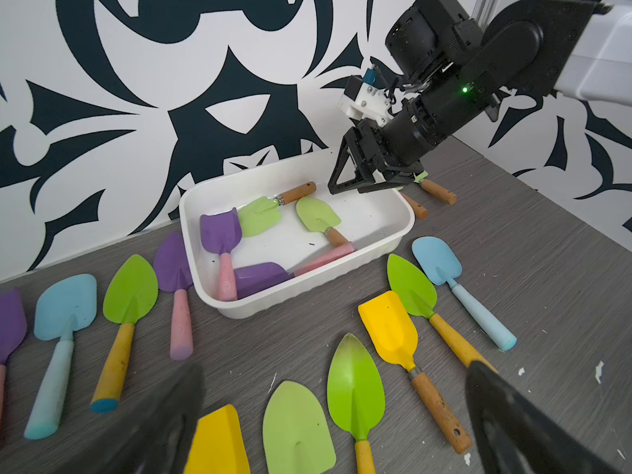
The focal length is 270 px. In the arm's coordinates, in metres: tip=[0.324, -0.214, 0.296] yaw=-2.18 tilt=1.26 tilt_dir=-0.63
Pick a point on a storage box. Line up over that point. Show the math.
Storage box: at (310, 284)
Spot straight below the gripper: (318, 473)
Gap right in the picture ≈ -0.016 m
Gap up in the picture ≈ 0.191 m
Picture right, in the arm's axes = (cos(yaw), sin(yaw)) = (cos(-2.18), sin(-2.18)) = (-0.572, -0.820)
Picture up, in the arm's axes = (-sin(yaw), cos(yaw)) = (0.820, -0.572)
Move = gap right × picture right + gap up × picture up = -0.016 × (-0.572, -0.820) + 0.191 × (0.820, -0.572) = (0.166, -0.096) m
Target = tip + move = (0.324, -0.214) + (0.166, -0.096) = (0.490, -0.310) m
Distance to move = √(0.166² + (-0.096)²) = 0.192 m
Lined up before the move (within 0.02 m)? 0.192 ≥ 0.02, so no
